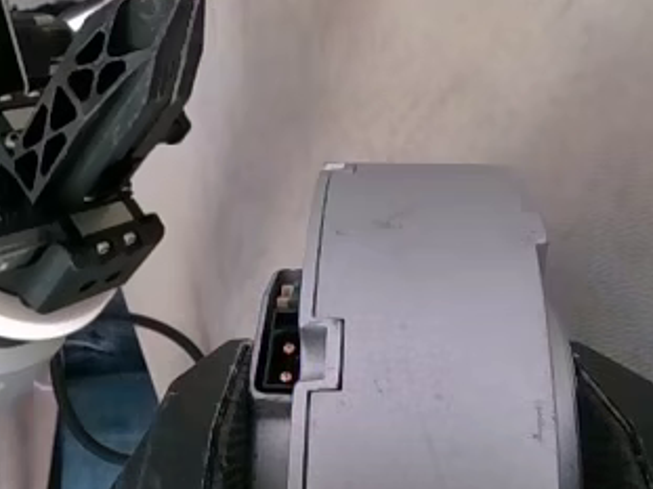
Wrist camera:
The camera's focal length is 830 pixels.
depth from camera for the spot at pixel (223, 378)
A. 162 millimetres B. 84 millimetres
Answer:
B
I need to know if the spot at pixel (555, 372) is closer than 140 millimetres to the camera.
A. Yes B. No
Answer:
A
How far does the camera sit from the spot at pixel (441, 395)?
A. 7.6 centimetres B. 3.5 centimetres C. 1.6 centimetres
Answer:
A
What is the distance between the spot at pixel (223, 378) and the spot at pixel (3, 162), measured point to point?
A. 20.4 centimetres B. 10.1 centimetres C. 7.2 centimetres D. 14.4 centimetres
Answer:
D
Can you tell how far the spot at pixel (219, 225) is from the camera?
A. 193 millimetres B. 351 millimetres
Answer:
B
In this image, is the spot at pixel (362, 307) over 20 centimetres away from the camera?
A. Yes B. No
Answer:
B
